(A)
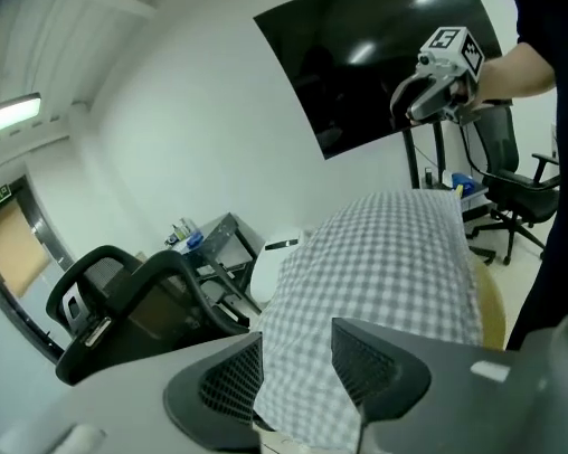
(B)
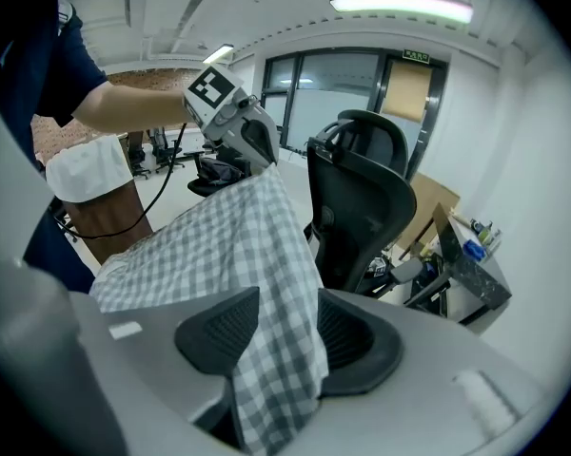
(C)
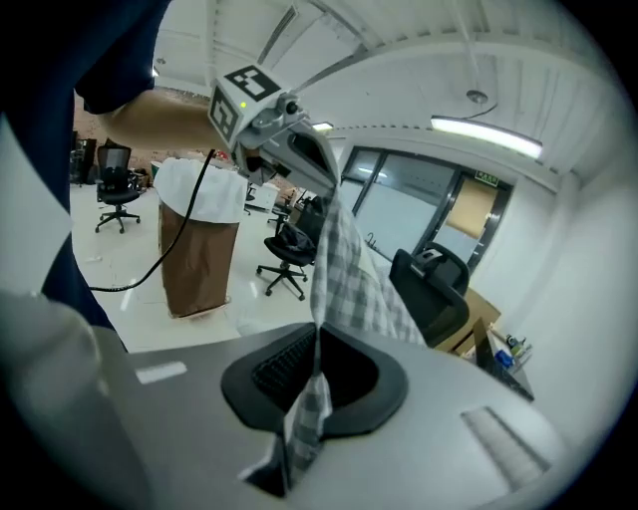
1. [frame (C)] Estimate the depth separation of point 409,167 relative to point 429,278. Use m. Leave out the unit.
1.97
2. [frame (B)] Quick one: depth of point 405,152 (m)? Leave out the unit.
0.26
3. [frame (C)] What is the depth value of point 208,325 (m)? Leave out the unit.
0.91
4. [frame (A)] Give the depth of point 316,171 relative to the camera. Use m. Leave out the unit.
1.15
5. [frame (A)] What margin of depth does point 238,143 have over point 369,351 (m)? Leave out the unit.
1.08
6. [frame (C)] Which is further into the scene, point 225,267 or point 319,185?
point 225,267
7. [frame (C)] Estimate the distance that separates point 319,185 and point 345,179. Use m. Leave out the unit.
4.02
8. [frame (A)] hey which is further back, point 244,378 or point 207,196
point 207,196
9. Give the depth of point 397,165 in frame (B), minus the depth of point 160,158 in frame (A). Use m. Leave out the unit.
-1.00
